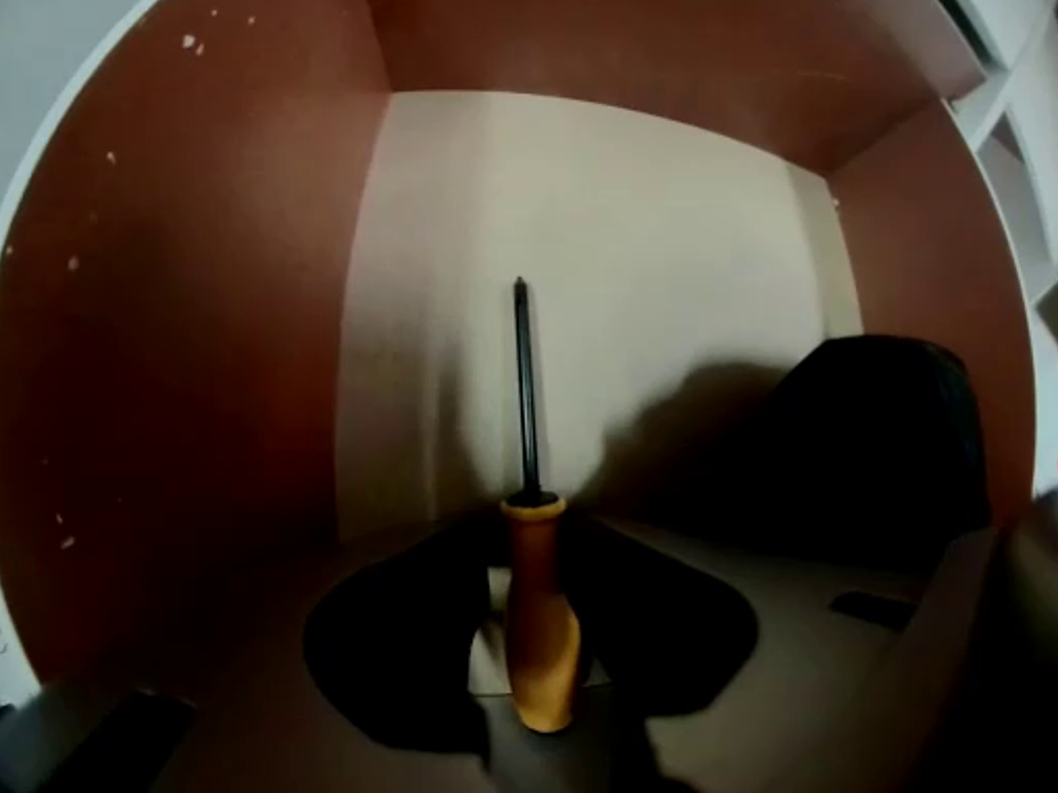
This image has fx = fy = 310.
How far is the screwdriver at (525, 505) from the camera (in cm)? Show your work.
True size ≈ 2.0 cm
Edge pixels: (502, 506), (565, 505)
Size in pixels = sqrt((565 - 502)^2 + (506 - 505)^2) = 63 px
Distance from the camera = focal length * true size / size in pixels = 310 * 2.0 / 63 = 9.8 cm
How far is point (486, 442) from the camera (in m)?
0.101
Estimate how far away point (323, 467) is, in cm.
9.1
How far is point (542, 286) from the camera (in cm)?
10.9
